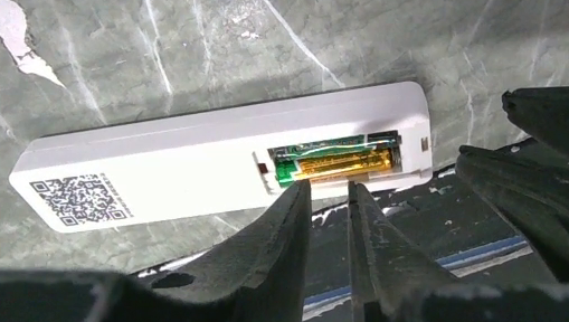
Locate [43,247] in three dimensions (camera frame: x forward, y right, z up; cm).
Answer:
(24.7, -11.3, -4.0)

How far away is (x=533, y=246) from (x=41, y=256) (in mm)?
225

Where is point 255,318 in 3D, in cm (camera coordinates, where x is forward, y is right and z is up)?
(6.6, -0.4, -2.1)

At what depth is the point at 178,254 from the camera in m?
0.25

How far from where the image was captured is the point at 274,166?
17.4 centimetres

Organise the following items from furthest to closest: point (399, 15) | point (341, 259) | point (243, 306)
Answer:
point (341, 259)
point (399, 15)
point (243, 306)

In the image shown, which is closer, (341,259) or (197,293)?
(197,293)

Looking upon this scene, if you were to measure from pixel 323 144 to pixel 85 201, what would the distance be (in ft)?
0.30

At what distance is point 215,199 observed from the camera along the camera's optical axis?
0.18 meters

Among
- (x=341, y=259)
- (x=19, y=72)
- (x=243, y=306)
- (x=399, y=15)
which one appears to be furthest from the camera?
(x=341, y=259)

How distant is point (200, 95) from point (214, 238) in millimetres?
85

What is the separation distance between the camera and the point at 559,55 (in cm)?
15.6

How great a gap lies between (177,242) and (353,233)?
156 mm

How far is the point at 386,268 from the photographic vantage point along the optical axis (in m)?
0.08

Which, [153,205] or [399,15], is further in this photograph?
[153,205]

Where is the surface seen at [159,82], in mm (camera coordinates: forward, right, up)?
(174, -43, 28)

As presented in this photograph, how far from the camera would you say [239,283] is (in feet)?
0.25

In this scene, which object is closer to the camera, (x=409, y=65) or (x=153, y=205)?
(x=409, y=65)

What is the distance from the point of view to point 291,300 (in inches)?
4.00

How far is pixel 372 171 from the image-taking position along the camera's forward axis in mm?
174

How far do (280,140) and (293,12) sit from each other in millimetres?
42

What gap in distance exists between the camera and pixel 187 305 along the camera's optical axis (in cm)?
4.4

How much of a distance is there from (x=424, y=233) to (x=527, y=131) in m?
0.10
